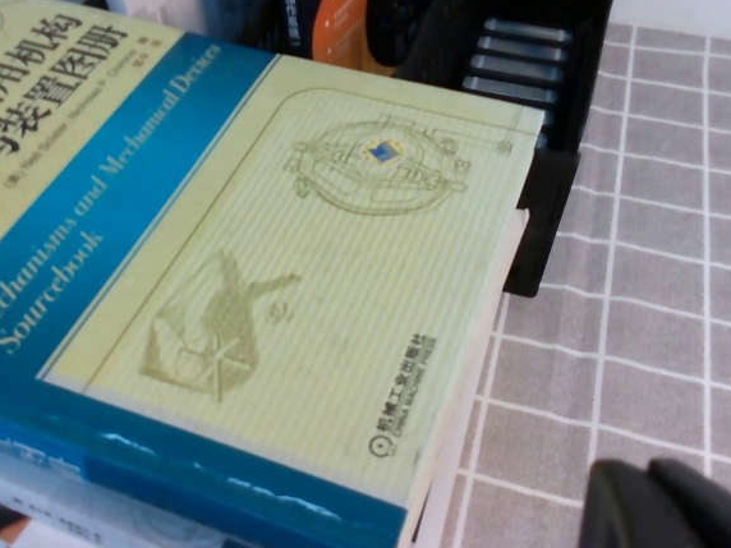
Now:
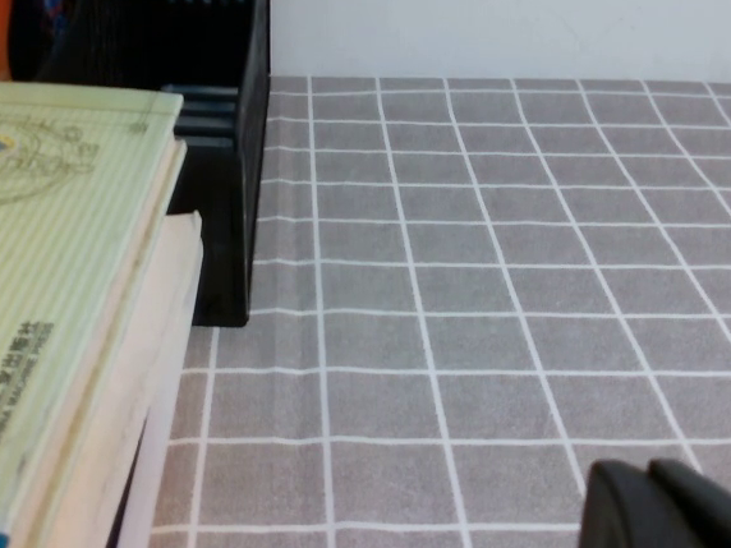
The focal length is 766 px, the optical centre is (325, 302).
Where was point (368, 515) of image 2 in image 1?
hidden
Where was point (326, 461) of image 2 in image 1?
[592, 446]
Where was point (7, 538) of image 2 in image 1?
[407, 511]
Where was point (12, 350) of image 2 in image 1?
[407, 357]
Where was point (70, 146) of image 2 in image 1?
[448, 160]
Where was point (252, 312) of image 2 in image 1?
[542, 284]
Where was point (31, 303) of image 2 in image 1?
[419, 316]
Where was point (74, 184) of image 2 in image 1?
[450, 202]
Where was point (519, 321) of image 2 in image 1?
out of view
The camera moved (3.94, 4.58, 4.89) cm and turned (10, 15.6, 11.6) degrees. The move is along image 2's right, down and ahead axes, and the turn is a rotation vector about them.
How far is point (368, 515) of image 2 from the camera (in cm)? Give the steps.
Match in image 1: hidden, so can't triangulate
Depth by eye ≈ 28.1 cm
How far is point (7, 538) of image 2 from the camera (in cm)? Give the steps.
Match in image 1: (407, 511)
Lens distortion: small
Corrected for the turn = (407, 511) rotated by (-10, -15.6, -11.6) degrees = (254, 662)
Shift in x = 254 − 7 = 247 px
Pixels from centre = 254 − 325 = -71 px
Depth = (focal length × move right − pixels from centre × move ahead) / shift = (766 × 3.94 − (-71) × 4.89) / 247 = (3018.04 − (-347.19)) / 247 = 3365.23 / 247 = 13.6 cm
